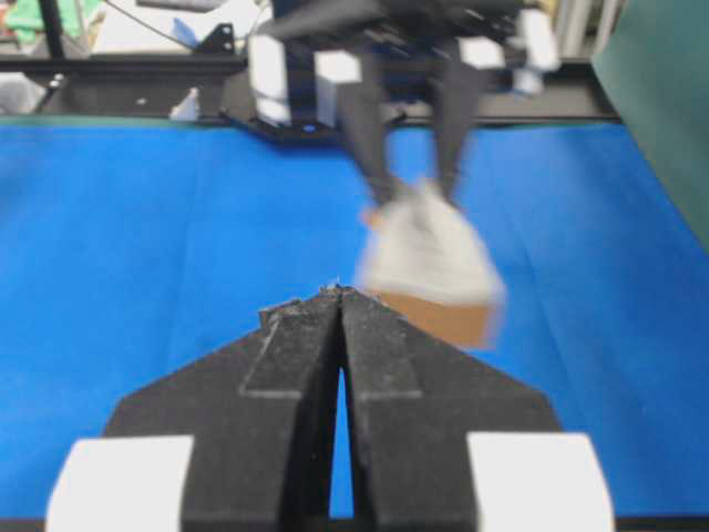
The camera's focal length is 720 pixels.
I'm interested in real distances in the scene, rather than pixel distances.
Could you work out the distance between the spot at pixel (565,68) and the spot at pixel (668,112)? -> approximately 231 mm
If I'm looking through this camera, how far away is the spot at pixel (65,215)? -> approximately 644 mm
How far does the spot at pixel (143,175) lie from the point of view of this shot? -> approximately 699 mm
